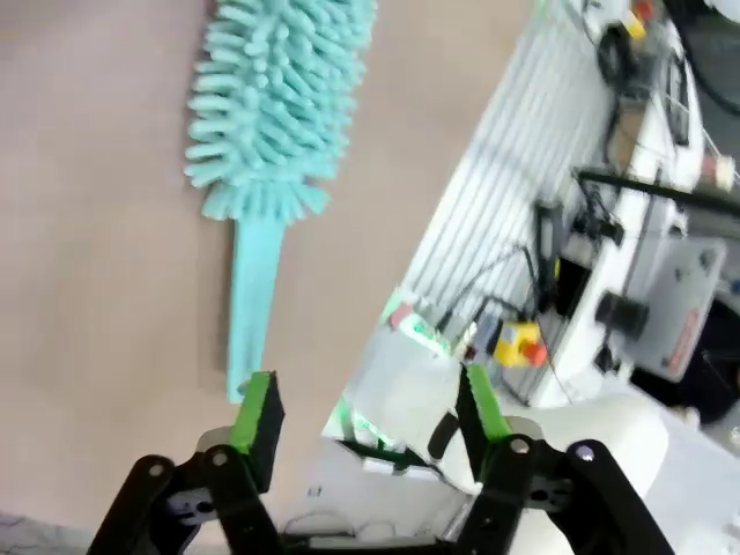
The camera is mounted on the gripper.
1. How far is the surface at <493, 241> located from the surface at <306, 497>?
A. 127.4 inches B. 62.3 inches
B
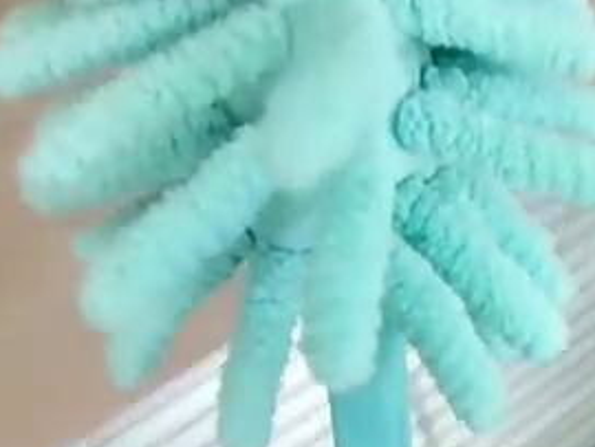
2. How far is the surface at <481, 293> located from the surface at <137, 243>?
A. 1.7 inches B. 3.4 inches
A
